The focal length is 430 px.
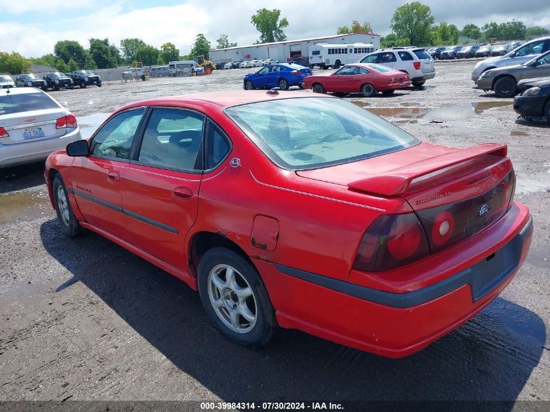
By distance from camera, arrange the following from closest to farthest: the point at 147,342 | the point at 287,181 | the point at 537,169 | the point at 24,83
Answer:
the point at 287,181, the point at 147,342, the point at 537,169, the point at 24,83

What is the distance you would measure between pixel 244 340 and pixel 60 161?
312 cm

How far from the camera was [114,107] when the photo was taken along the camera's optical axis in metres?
20.1

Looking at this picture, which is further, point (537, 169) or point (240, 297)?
point (537, 169)

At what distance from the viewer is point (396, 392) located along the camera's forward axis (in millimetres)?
2344

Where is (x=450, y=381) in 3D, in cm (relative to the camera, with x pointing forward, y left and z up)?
(239, -98, -99)

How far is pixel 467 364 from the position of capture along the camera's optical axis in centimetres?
252

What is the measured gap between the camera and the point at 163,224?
10.2 ft

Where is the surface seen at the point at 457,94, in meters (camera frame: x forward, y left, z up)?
(16.27, -6.99, 4.25)

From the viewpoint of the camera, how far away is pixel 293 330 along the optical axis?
296 centimetres

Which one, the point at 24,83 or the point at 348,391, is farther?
the point at 24,83

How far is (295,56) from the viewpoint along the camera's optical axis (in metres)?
67.6

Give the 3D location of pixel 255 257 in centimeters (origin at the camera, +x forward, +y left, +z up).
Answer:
(242, 11, -29)

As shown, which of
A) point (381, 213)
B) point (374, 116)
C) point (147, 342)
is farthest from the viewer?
point (374, 116)

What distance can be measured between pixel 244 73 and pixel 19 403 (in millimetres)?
53495

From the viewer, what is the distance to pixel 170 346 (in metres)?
2.88

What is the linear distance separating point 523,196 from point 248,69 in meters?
65.9

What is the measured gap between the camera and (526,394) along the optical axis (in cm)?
227

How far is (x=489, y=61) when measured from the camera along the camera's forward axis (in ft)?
53.8

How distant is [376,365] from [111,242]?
3289 millimetres

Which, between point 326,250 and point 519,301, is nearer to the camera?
point 326,250

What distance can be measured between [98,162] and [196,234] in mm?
1643

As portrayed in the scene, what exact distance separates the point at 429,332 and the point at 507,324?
1215 mm
